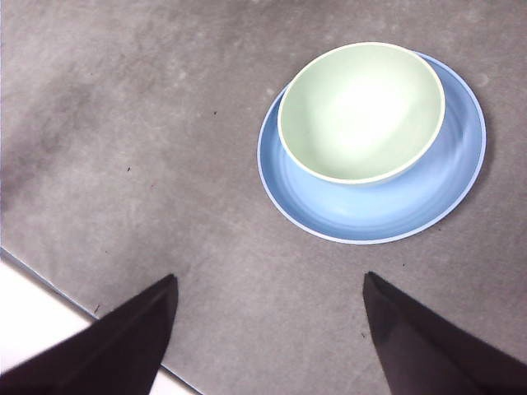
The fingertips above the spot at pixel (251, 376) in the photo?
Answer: Yes.
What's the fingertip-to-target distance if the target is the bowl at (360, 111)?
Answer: It measures 11.6 inches.
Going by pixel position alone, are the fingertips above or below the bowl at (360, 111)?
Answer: The fingertips appear below the bowl at (360, 111) in the shot.
